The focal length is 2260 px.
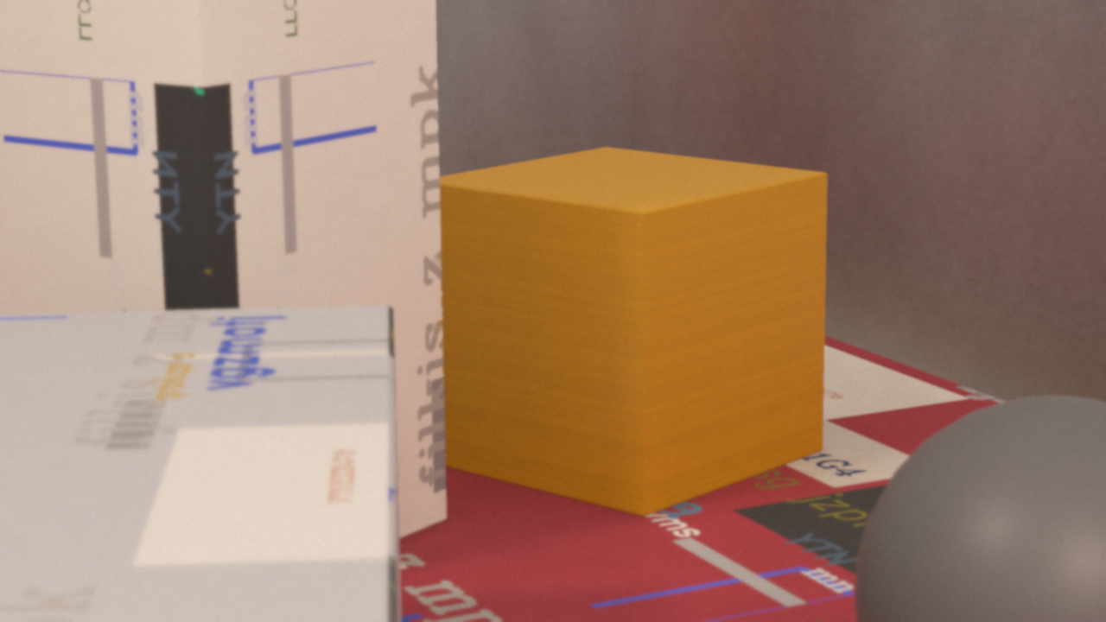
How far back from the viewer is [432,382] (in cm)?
44.5

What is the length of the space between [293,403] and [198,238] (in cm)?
8.7

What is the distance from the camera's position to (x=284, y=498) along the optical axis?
0.877ft

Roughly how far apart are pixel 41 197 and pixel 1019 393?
0.313 m

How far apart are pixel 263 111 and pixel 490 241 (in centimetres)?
8.7

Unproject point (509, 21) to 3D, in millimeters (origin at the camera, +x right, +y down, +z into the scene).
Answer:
(-17, -116, 900)

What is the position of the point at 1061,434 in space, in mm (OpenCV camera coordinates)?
(70, 17, 309)

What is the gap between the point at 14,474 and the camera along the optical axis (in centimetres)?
27.8

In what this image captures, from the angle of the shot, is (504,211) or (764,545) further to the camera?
(504,211)

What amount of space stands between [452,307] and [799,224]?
0.076m

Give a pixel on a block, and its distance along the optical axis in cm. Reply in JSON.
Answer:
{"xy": [632, 324], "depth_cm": 44.9}

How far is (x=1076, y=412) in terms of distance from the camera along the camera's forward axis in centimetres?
31.5

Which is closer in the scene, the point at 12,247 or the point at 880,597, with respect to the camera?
the point at 880,597

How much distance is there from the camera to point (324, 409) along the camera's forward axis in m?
0.307

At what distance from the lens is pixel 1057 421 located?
31.2cm

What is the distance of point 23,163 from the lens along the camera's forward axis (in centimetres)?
41.1

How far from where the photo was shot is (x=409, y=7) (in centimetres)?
42.5

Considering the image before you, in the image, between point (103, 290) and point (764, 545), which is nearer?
point (103, 290)
